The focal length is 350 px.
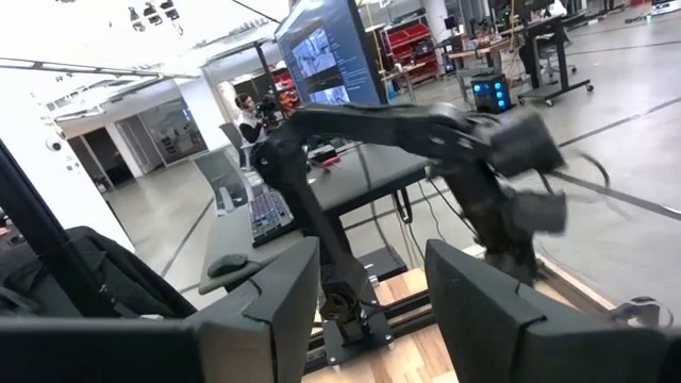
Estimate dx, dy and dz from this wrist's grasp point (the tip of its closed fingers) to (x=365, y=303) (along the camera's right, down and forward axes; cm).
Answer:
(3.9, 19.9, 56.7)

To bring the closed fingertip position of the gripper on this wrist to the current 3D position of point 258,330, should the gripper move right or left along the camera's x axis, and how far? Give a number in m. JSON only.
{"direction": "left", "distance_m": 0.023}

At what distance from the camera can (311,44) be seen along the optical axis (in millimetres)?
1008

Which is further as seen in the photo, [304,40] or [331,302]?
[304,40]

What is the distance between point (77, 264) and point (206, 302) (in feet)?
7.298

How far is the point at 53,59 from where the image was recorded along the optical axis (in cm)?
348.7

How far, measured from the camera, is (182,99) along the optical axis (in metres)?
4.704

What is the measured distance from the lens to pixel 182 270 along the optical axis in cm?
306.4

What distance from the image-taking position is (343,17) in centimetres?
75.7

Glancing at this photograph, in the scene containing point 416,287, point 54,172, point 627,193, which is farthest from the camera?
point 54,172

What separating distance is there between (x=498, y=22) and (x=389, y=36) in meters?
1.442

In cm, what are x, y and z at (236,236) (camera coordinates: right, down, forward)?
(-35.5, 15.0, 117.9)

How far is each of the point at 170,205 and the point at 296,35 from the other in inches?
180.93

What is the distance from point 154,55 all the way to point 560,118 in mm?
4864

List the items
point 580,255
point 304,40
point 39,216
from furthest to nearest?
point 580,255 → point 304,40 → point 39,216

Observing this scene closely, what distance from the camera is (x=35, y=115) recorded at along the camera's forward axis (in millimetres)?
3371

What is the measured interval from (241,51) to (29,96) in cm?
229.4

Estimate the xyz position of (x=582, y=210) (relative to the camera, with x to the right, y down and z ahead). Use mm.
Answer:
(1541, 109, 2175)

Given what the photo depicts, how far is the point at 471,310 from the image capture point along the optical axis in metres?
0.076

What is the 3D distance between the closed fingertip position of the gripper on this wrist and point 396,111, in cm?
35.5

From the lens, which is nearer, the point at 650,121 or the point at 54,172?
the point at 650,121

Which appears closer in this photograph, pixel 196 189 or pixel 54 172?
pixel 54 172

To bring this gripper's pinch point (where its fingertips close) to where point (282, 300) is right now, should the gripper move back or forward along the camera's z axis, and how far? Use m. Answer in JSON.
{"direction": "back", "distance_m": 0.044}

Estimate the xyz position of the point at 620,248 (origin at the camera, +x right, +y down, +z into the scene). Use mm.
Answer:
(1468, 290, 1786)

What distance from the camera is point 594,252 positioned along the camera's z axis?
1.817 meters

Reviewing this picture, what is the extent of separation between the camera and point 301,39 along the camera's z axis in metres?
1.074

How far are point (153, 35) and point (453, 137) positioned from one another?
4.969 meters
